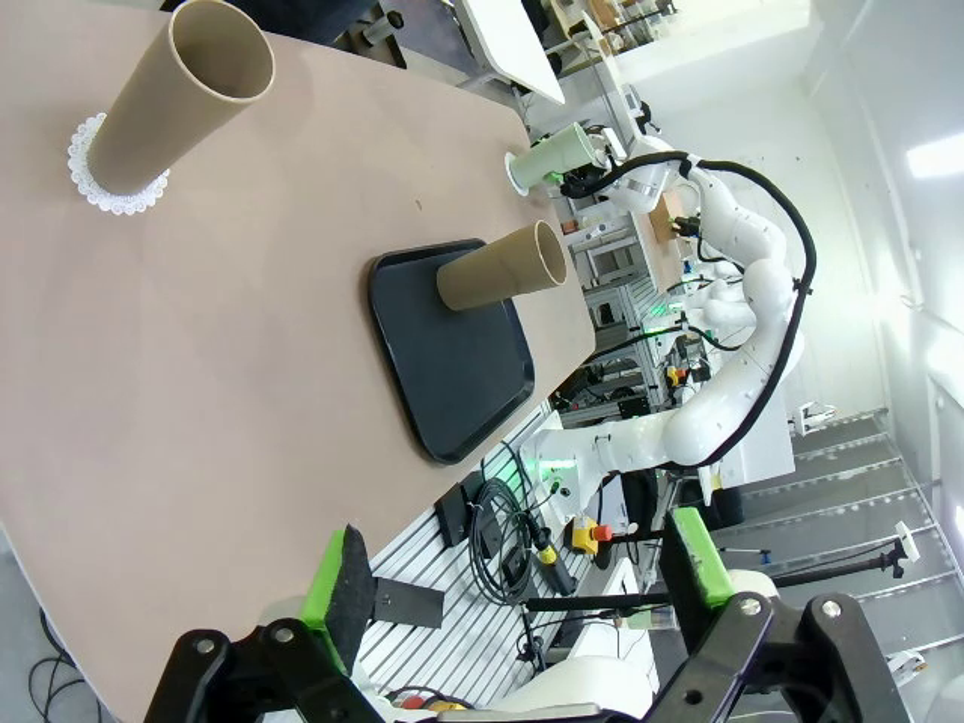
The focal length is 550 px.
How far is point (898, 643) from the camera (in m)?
2.40
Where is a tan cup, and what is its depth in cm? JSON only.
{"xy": [166, 101], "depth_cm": 26.8}
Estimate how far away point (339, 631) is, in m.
0.11
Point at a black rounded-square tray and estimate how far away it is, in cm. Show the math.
Position in the image: (463, 372)
Opposite edges: (420, 248), (487, 436)
Size in the image = √((487 − 420)² + (436 − 248)²) = 200 px
Real size ≈ 26.6 cm
Depth = focal length × real size ÷ size in the image = 550 × 26.6 ÷ 200 = 73.2 cm
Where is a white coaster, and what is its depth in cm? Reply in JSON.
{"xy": [131, 204], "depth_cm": 36.5}
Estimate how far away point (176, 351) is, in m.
0.39
